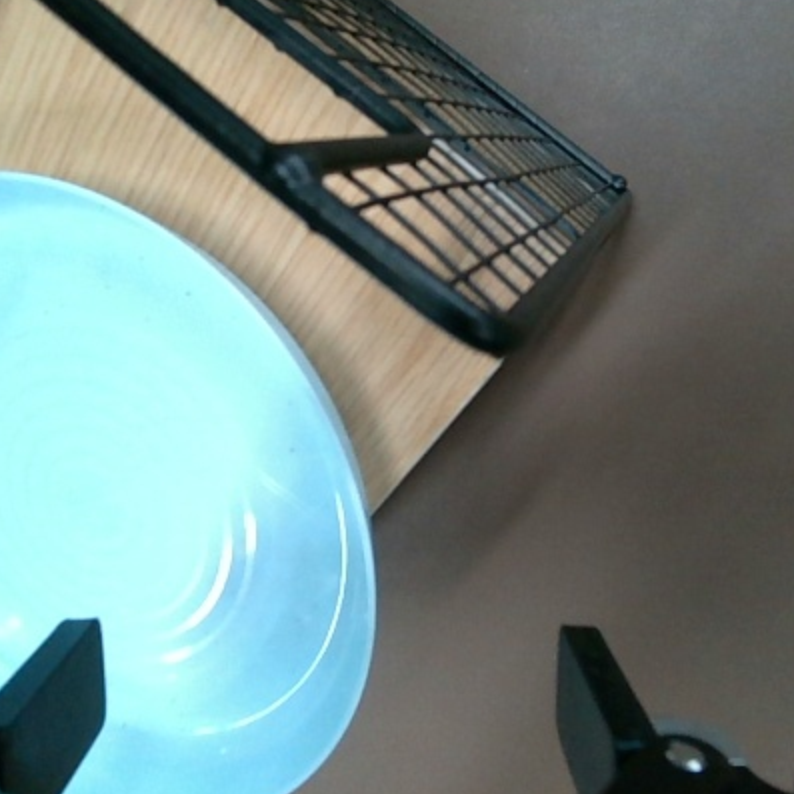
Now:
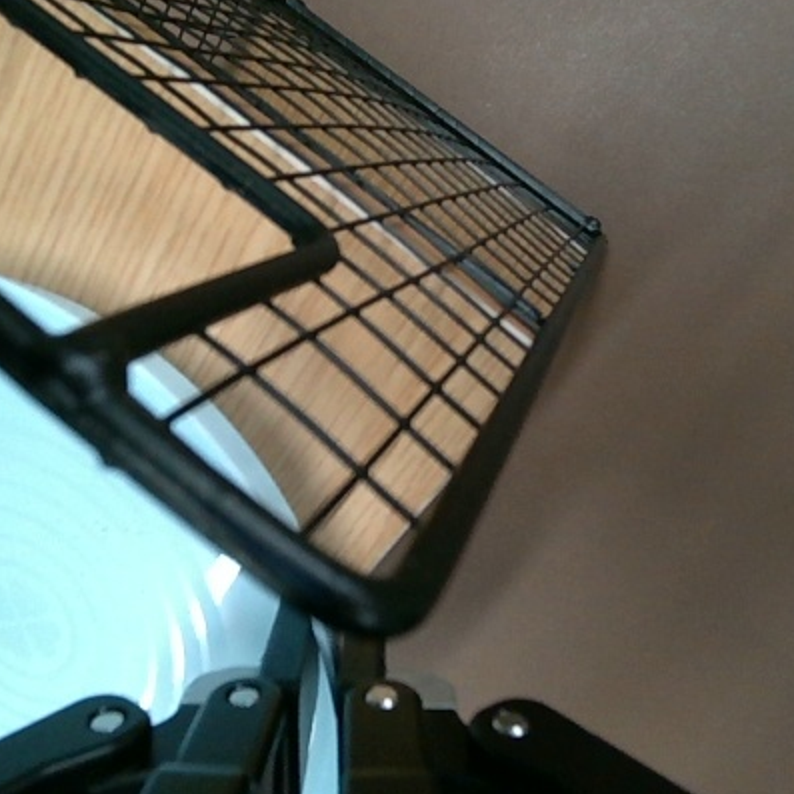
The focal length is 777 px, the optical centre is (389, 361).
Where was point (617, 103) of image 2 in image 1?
[645, 69]
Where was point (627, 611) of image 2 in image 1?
[639, 546]
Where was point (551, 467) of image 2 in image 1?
[572, 410]
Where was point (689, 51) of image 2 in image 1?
[713, 22]
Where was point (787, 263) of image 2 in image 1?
out of view
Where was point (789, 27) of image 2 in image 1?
out of view
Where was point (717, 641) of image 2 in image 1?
[722, 575]
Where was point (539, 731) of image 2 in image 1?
on the gripper
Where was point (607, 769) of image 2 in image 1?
on the gripper
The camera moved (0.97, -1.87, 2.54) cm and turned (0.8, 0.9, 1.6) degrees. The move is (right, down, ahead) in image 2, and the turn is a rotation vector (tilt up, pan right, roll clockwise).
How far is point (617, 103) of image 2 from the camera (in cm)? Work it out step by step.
Match in image 1: (645, 69)
Lens distortion: small
With the camera's turn undone = (645, 69) rotated by (-0.8, -0.9, -1.6) degrees = (622, 76)
Shift in y = 76 - 103 = -27 px
Pixels from centre = 76 - 361 = -285 px
Depth = (focal length × move down - pixels from centre × move ahead) / shift = (777 × (-1.87) - (-285) × 2.54) / (-27) = (-1452.99 - (-723.9)) / (-27) = -729.09 / (-27) = 27.0 cm
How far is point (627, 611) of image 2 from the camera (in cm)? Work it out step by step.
Match in image 1: (639, 546)
Lens distortion: small
With the camera's turn undone = (639, 546) rotated by (-0.8, -0.9, -1.6) degrees = (632, 550)
Shift in y = 550 - 611 = -61 px
Pixels from centre = 550 - 361 = 189 px
Depth = (focal length × move down - pixels from centre × move ahead) / shift = (777 × (-1.87) - 189 × 2.54) / (-61) = (-1452.99 - 480.06) / (-61) = -1933.05 / (-61) = 31.7 cm
